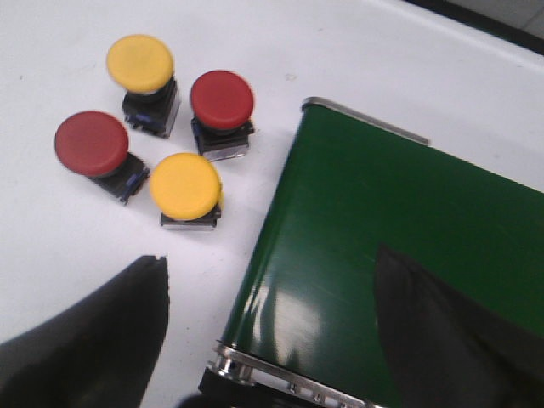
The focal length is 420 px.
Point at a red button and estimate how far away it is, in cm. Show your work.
Pixel: (91, 139)
Opposite edges: (91, 111), (91, 176)
Apparent size = 176 - 111 = 65 px
True size: about 3.7 cm
Distance = focal length * true size / apparent size = 420 * 3.7 / 65 = 23.9 cm
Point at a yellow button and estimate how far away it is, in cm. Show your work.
Pixel: (140, 61)
Opposite edges: (107, 64), (172, 64)
Apparent size = 172 - 107 = 65 px
True size: about 3.7 cm
Distance = focal length * true size / apparent size = 420 * 3.7 / 65 = 23.9 cm
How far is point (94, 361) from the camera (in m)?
0.077
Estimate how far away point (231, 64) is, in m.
0.337
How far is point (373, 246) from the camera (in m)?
0.240
